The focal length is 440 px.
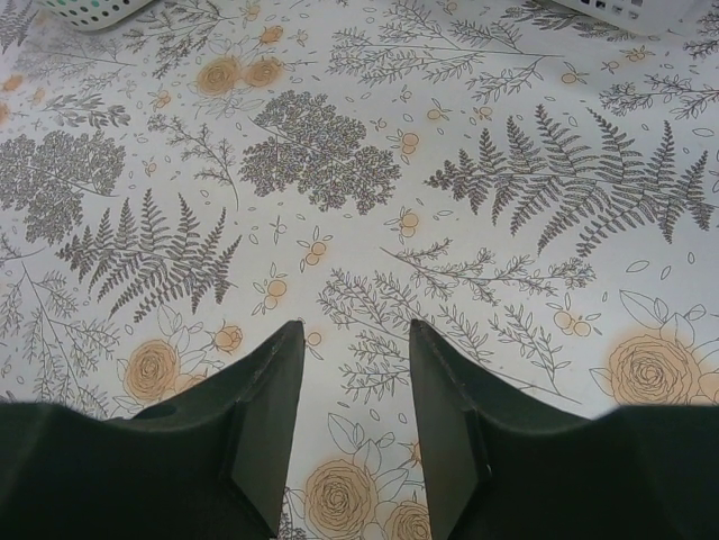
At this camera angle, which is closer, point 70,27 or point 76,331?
point 76,331

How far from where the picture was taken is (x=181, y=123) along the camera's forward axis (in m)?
0.354

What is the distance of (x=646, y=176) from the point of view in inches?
9.87

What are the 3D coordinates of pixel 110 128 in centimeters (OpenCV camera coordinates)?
(-21.2, -12.4, 37.2)

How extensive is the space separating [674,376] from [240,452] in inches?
8.95

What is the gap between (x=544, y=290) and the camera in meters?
0.244

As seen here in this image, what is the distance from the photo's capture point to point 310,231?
292 mm

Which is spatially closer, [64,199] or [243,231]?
[243,231]

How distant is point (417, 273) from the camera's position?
26.4cm

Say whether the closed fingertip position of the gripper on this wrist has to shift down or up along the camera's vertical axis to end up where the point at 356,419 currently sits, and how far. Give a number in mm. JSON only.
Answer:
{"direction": "down", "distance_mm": 61}

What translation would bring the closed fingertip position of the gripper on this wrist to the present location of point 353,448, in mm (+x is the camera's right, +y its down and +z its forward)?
(-2, 76, 92)

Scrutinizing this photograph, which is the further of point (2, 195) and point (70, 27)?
point (70, 27)

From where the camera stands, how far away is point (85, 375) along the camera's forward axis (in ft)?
0.977

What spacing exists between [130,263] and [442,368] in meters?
0.289

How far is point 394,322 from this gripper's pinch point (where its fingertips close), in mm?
112

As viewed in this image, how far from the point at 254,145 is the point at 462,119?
151mm

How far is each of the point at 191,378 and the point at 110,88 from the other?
0.283 meters

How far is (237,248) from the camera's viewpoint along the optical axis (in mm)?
302

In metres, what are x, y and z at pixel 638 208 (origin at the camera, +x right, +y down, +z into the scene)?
(0.157, -0.037, 0.246)

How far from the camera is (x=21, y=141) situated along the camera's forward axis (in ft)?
1.300

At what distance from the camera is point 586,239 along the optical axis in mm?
247

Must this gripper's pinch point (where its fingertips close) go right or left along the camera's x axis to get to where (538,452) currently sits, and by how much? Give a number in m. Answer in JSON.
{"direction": "right", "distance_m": 0.020}

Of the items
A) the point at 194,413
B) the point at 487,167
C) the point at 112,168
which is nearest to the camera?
the point at 194,413

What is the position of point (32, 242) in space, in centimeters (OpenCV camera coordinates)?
(-26.4, -2.6, 35.1)

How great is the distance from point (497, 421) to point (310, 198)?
25.0 cm

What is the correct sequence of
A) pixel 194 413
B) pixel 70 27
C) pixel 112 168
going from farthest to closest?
pixel 70 27 > pixel 112 168 > pixel 194 413

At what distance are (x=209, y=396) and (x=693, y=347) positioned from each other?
23.7cm
